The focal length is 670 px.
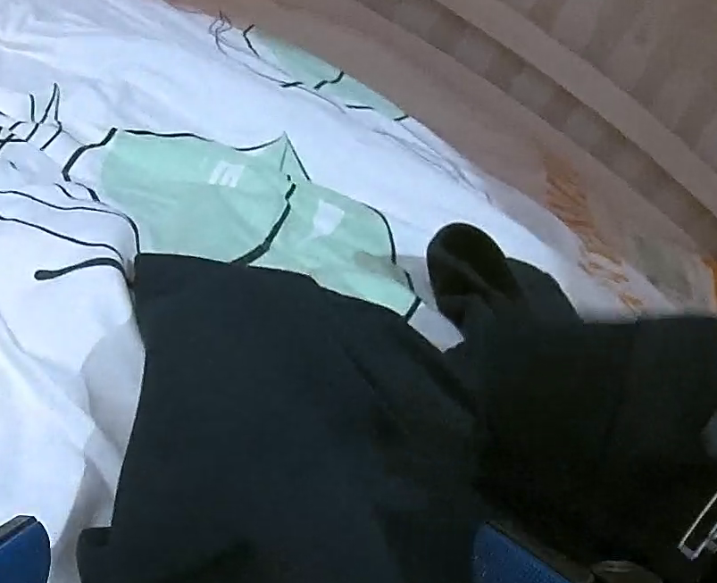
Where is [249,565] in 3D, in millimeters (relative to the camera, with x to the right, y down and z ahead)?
(-29, 74, 168)

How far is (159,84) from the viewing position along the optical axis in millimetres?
491

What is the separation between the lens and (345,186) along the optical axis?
51.4 cm

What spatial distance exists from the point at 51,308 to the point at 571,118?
3.680ft

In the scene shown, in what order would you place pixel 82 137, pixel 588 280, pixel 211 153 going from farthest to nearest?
pixel 588 280
pixel 211 153
pixel 82 137

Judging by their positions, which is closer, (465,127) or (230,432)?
(230,432)

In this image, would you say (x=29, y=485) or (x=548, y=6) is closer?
(x=29, y=485)

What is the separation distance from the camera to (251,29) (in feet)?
2.634

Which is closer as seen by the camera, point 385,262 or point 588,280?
point 385,262

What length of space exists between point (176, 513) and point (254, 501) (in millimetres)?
28

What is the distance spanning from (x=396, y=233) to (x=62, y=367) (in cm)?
32.4

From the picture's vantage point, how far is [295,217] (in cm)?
42.6

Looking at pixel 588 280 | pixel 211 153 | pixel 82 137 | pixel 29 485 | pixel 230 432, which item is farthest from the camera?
pixel 588 280

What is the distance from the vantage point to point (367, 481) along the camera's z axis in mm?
229

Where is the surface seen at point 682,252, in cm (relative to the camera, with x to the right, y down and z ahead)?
(60.3, -8.7, 112.8)

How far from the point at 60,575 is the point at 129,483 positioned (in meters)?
0.031

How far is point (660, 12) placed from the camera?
1069 millimetres

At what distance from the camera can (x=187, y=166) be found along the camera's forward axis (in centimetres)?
40.5

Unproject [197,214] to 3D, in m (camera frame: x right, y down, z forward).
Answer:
(-0.087, -0.043, 0.356)

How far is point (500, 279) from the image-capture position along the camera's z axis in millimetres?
398

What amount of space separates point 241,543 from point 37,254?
141 millimetres

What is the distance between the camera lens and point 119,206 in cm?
31.6

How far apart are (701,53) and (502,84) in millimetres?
414
